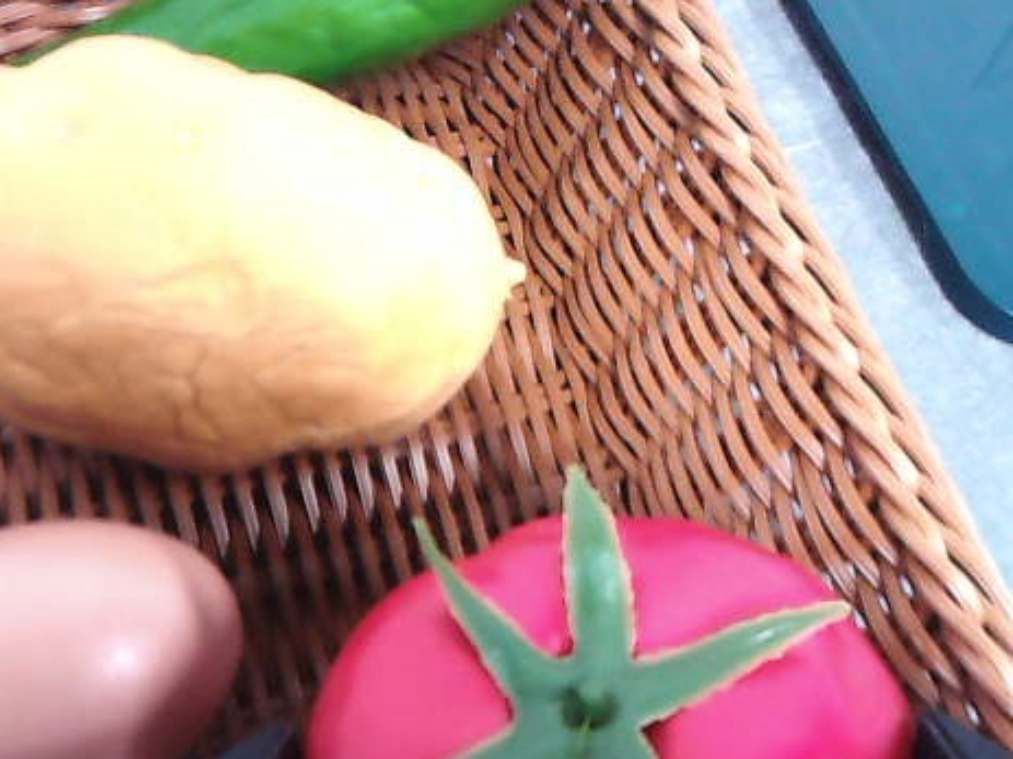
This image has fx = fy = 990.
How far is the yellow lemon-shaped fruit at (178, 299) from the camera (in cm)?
15.3
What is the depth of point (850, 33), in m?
0.261
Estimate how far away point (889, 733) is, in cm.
11.4
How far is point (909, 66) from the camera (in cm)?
26.4
